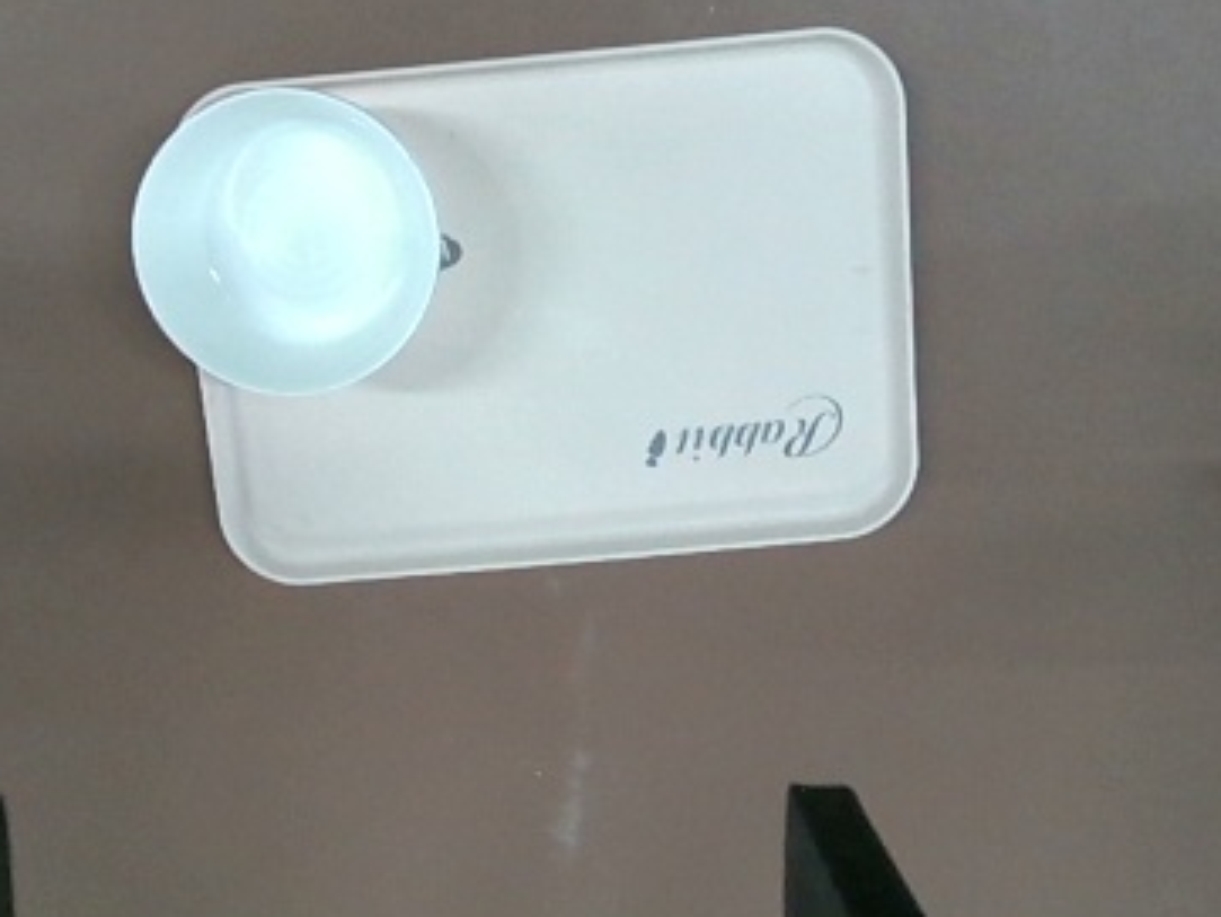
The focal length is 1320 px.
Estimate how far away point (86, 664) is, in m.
0.599
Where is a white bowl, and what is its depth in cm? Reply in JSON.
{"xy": [285, 228], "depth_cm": 54.0}
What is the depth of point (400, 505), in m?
0.580
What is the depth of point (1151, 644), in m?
0.588
